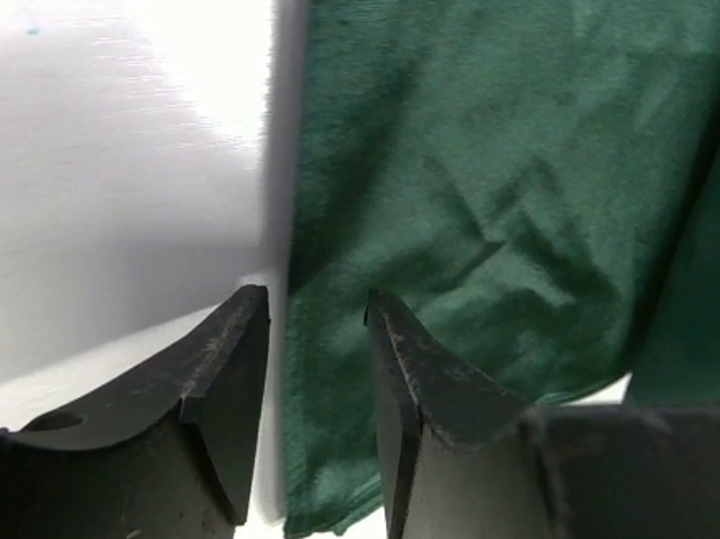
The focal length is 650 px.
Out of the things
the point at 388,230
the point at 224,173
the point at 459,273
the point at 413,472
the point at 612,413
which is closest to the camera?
the point at 612,413

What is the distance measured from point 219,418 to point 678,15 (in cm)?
17.1

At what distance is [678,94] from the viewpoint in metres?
0.20

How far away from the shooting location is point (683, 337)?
0.837ft

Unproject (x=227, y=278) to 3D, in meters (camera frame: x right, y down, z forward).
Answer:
(-0.030, 0.002, 0.147)

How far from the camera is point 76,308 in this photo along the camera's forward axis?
130 mm

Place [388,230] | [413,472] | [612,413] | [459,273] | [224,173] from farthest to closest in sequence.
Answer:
[459,273]
[388,230]
[224,173]
[413,472]
[612,413]

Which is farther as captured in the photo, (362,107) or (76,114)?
(362,107)

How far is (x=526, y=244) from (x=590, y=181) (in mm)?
28

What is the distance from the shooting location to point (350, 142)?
142mm

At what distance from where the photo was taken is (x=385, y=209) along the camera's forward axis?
0.16 meters

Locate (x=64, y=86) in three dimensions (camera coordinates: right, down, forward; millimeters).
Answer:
(-50, -31, 106)

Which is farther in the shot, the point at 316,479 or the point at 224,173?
the point at 316,479

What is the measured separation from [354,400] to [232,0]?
122mm

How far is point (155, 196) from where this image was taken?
126mm

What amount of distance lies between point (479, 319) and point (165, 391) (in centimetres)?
13.8

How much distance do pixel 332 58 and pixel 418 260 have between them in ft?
0.22

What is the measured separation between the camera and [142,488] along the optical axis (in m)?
0.06

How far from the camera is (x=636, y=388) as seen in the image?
0.922 feet

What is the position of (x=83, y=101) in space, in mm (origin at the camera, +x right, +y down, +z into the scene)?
(-48, -29, 109)

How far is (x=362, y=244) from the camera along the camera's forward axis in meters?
0.16

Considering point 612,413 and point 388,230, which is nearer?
point 612,413

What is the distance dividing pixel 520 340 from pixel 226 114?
0.468ft
